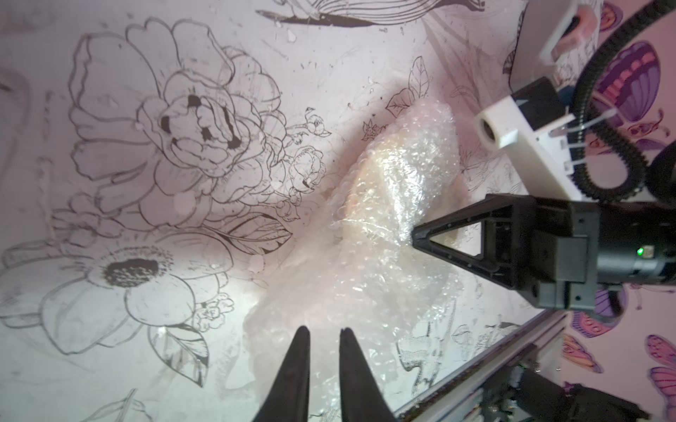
> How far apart, point to point, are the spot at (198, 131) and the spot at (318, 230)?
(A) 96mm (B) 56mm
(A)
> What's the distance from my viewpoint to the spot at (595, 276)?
(A) 73mm (B) 142mm (C) 276mm
(B)
> What's the depth of the spot at (318, 230) in this frame?
(A) 175mm (B) 98mm
(A)
> Estimate how far the spot at (133, 138) lies from the spot at (217, 185) in the physical scene.
(A) 44mm (B) 71mm
(A)
> I'd like to know which is nearer the camera: the spot at (217, 185) or the spot at (463, 311).
(A) the spot at (217, 185) (B) the spot at (463, 311)
(A)
> Guess how far the spot at (77, 357) is from the lens.
(A) 225mm (B) 118mm
(B)
> Estimate, in the real 3D scene, the distance from the spot at (463, 311) to the spot at (77, 357).
(A) 363mm (B) 180mm
(A)
> Check: the spot at (198, 131) nearer than 300mm to camera?
(A) Yes (B) No
(A)
